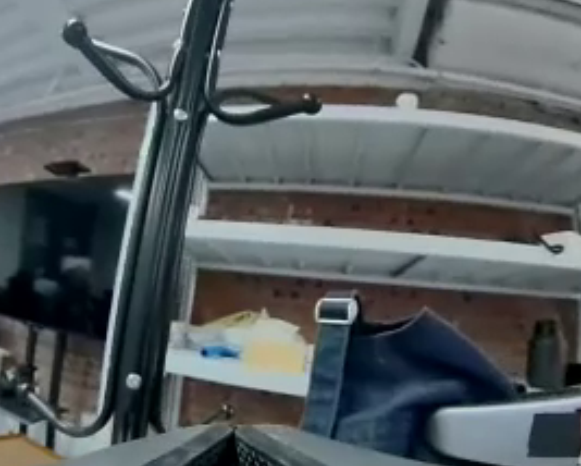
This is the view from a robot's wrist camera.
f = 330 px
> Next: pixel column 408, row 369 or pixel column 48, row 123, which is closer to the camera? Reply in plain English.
It looks like pixel column 408, row 369 is nearer.
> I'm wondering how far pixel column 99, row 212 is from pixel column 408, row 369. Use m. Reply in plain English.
Around 1.40m.
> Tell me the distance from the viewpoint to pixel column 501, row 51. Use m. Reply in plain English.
Looks like 1.51m.
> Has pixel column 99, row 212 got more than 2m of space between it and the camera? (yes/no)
no
